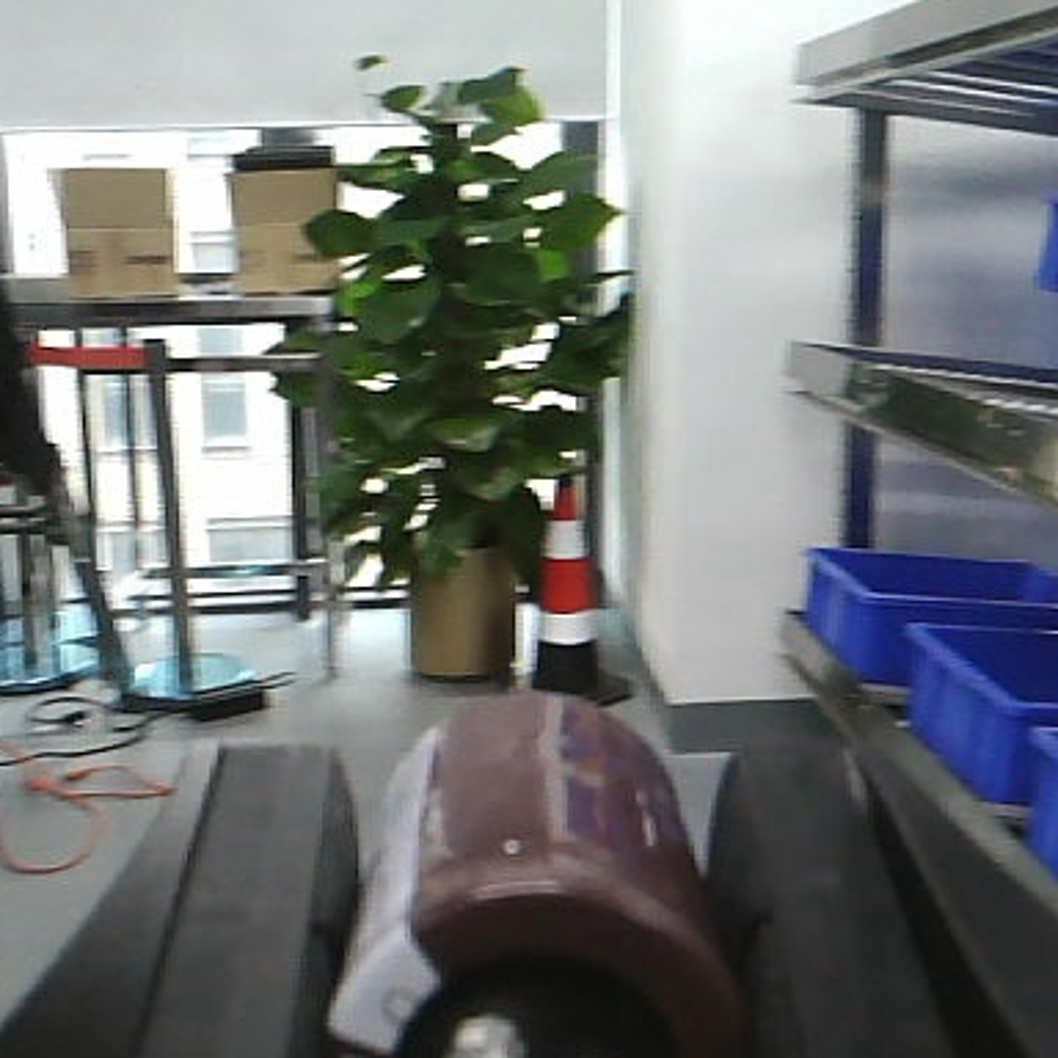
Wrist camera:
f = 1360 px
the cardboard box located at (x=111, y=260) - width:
14 centimetres.
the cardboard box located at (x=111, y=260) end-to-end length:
21 centimetres.
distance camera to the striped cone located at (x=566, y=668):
287 centimetres.
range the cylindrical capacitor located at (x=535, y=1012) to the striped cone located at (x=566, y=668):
281 centimetres.
